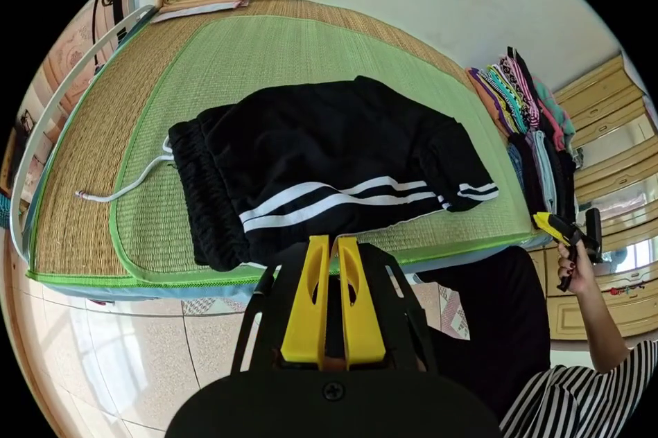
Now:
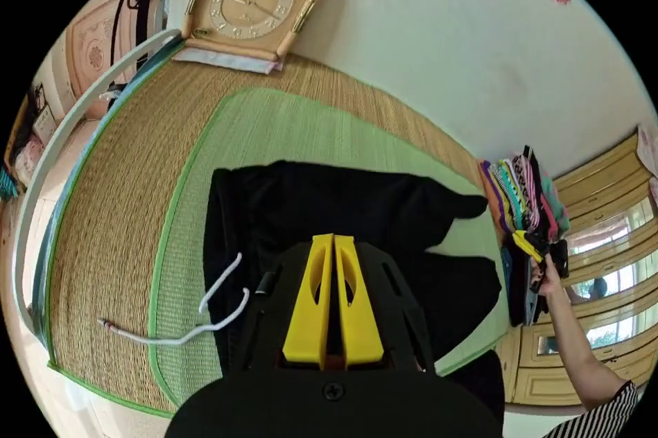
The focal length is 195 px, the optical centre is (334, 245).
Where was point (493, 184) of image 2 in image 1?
[484, 86]
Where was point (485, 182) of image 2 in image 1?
[476, 85]
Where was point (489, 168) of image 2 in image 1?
[478, 73]
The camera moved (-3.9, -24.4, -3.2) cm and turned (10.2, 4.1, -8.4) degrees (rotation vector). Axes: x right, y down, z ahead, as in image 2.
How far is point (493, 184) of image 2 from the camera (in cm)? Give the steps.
Match in image 1: (484, 86)
Lens distortion: too large to triangulate
Depth ≈ 82.6 cm
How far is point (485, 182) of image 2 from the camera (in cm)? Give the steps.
Match in image 1: (476, 85)
Lens distortion: too large to triangulate
Depth ≈ 87.2 cm
